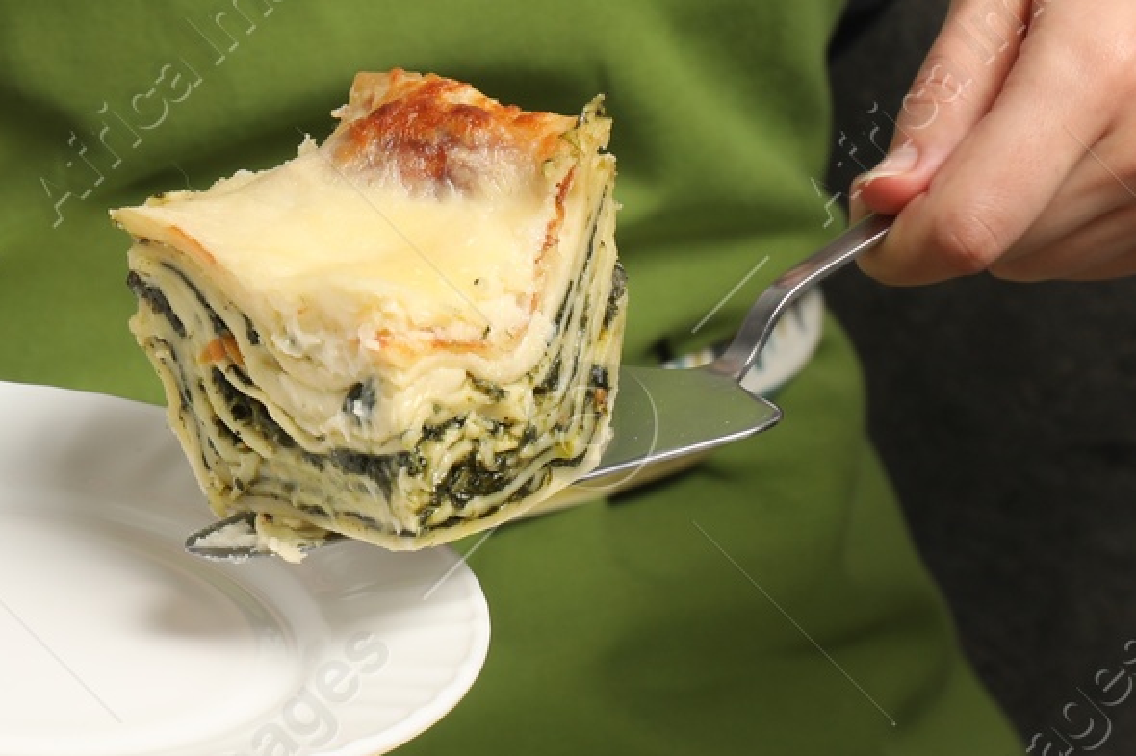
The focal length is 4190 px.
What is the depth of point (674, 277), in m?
1.139
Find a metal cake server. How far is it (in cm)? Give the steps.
Pixel: (655, 399)
Endpoints: (193, 553), (890, 226)
Size in the image = sqrt((890 - 193)^2 + (553 - 226)^2) = 770 px
Real size ≈ 16.8 cm
Depth = focal length * real size / size in the image = 4190 * 16.8 / 770 = 91.4 cm
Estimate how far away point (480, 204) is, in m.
0.877
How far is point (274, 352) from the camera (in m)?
0.863
